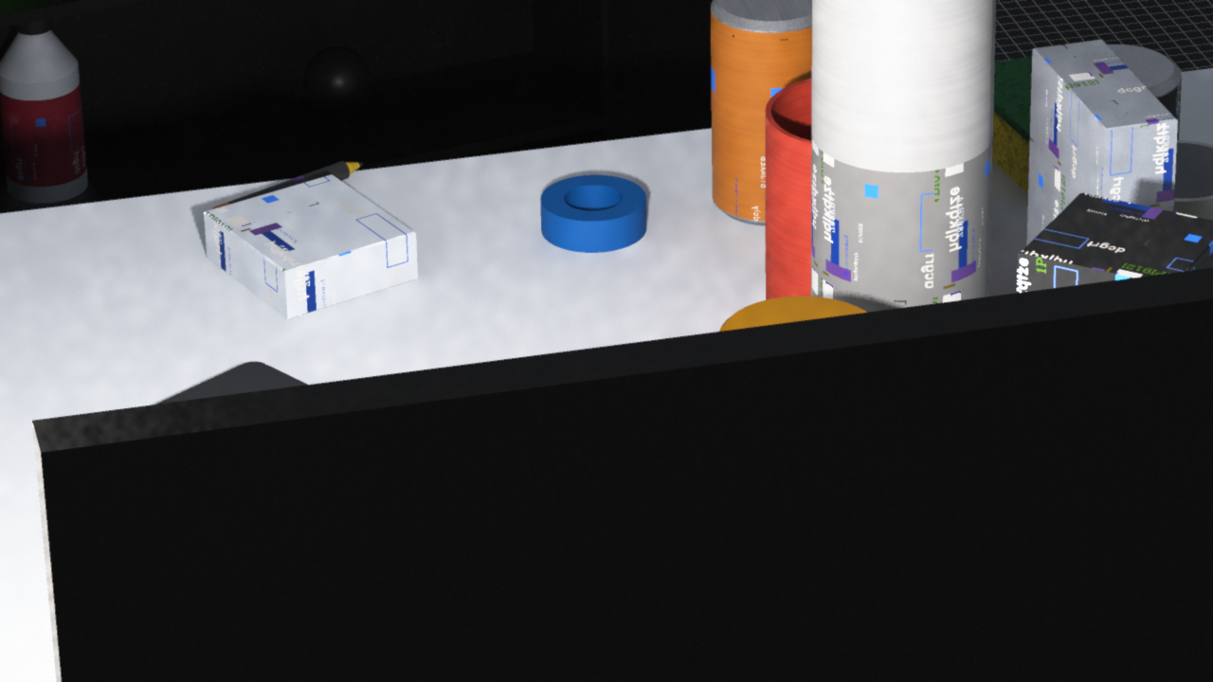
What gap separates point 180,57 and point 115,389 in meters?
1.509

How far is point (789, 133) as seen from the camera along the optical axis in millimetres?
2315

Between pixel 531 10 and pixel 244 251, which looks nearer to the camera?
pixel 244 251

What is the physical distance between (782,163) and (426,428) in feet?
3.175

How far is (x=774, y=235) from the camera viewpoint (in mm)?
2291

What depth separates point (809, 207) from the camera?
2.261 metres

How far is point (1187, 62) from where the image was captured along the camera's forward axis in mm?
4328

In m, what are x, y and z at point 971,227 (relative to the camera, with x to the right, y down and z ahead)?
(0.177, -0.055, 2.145)

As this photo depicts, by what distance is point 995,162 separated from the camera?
8.116 ft

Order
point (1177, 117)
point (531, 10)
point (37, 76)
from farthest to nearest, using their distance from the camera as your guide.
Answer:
point (531, 10), point (37, 76), point (1177, 117)

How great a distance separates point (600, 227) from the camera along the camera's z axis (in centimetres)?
238.4

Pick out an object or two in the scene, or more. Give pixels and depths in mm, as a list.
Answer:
- box (311, 245): 2341 mm

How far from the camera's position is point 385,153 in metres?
3.705

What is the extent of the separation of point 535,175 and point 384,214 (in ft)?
0.439

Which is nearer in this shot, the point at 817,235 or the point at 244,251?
the point at 817,235

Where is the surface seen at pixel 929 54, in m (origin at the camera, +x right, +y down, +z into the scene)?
(0.152, -0.135, 2.088)

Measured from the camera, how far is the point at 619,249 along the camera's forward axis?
2393 millimetres

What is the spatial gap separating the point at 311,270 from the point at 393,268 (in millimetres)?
52
